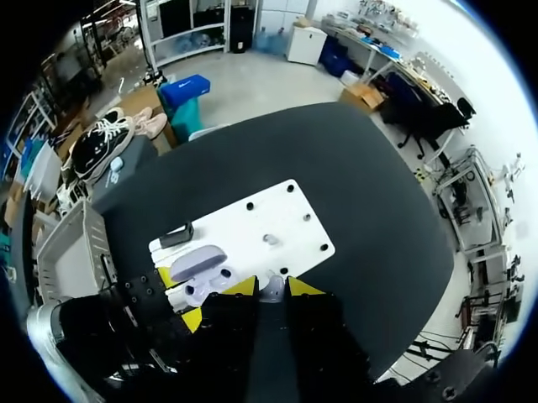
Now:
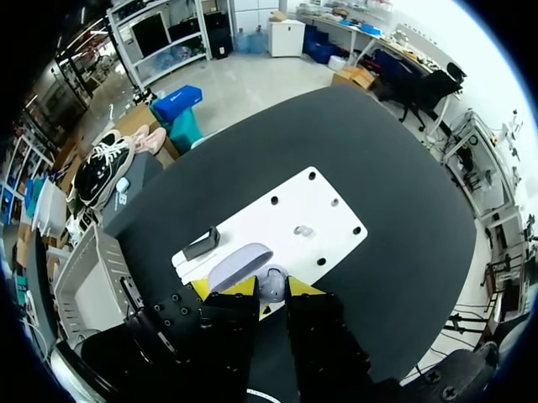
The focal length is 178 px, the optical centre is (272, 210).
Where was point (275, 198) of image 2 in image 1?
[250, 204]
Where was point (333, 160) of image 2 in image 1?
[315, 177]
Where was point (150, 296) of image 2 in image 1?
[124, 275]
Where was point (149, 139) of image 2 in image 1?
[149, 123]
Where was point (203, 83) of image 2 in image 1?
[215, 74]
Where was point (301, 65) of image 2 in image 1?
[314, 74]
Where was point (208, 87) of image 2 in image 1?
[219, 80]
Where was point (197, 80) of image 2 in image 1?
[210, 70]
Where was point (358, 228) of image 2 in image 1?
[325, 245]
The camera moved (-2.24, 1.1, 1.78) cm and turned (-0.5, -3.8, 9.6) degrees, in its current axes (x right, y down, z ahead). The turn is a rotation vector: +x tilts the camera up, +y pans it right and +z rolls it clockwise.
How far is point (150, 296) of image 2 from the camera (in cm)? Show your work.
Match in image 1: (124, 275)
Lens distortion: too large to triangulate
Depth ≈ 23.8 cm
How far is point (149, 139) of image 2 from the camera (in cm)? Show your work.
Match in image 1: (149, 123)
Lens distortion: too large to triangulate
Depth ≈ 59.1 cm
